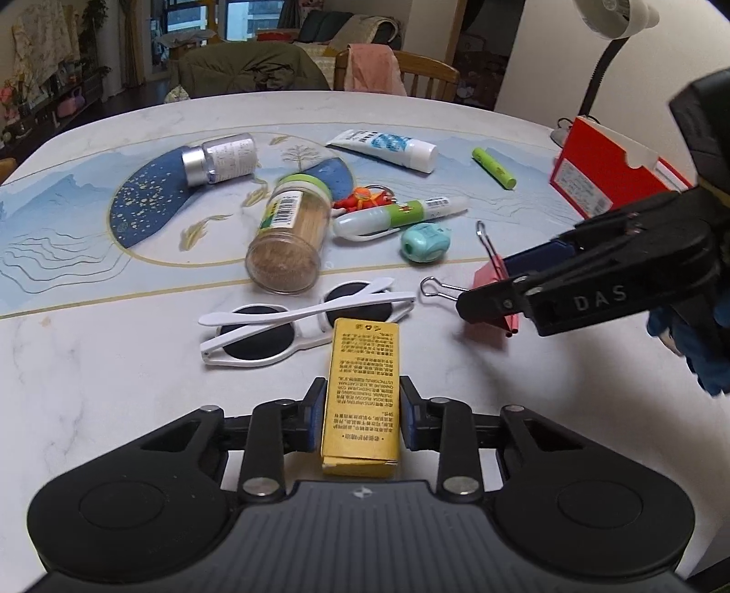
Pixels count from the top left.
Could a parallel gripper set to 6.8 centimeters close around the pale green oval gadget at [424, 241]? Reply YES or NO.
YES.
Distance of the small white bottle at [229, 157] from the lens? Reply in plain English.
Around 27.6 centimeters.
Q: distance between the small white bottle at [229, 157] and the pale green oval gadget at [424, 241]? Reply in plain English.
About 19.1 centimeters.
